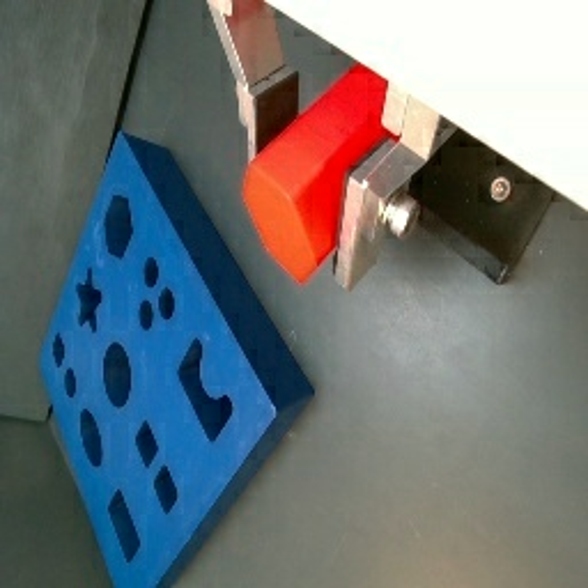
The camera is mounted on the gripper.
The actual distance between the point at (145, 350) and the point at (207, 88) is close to 17.9 cm.
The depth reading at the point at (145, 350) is 29.1 cm.
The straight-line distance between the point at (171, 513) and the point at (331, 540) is 12.4 cm.
